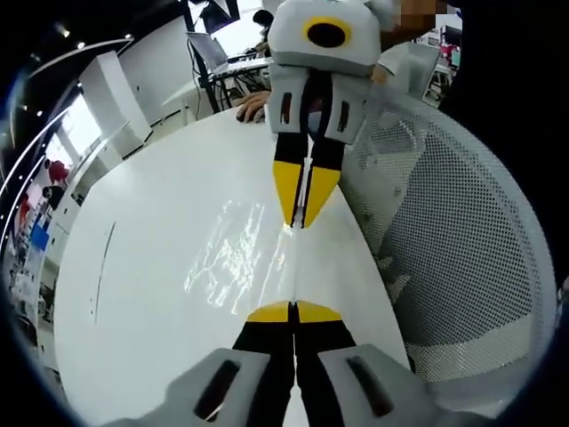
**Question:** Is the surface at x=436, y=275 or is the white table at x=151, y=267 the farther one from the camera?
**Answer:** The farther one is the white table at x=151, y=267.

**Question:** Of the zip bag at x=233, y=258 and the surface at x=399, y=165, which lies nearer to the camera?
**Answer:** The surface at x=399, y=165 is in front.

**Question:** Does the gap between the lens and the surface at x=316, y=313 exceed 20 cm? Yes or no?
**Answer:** No

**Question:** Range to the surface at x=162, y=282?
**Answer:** Somewhere near 25 cm.

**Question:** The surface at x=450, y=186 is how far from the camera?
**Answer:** About 15 cm from the camera.

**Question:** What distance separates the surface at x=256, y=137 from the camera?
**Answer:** I'd estimate 44 cm.

